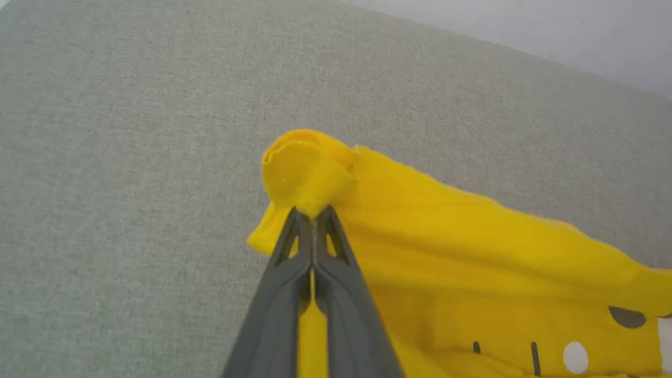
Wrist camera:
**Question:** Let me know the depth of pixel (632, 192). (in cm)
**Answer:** It's about 28.4 centimeters away.

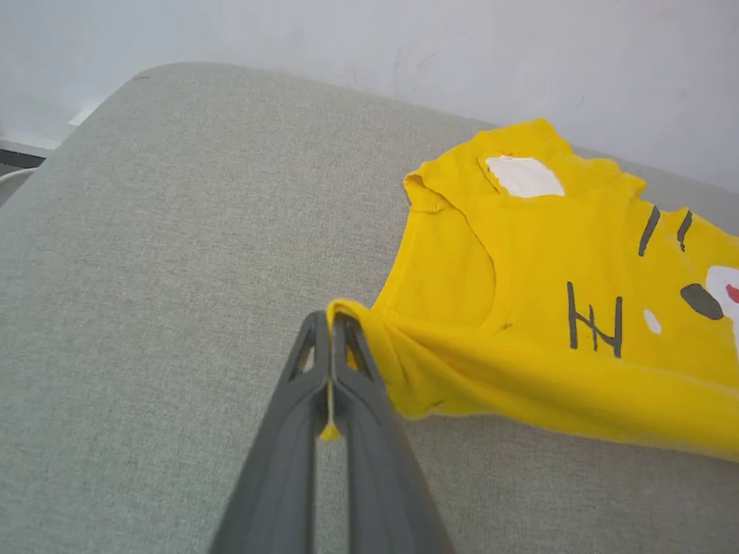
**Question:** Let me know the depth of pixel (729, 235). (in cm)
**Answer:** It's about 33.9 centimeters away.

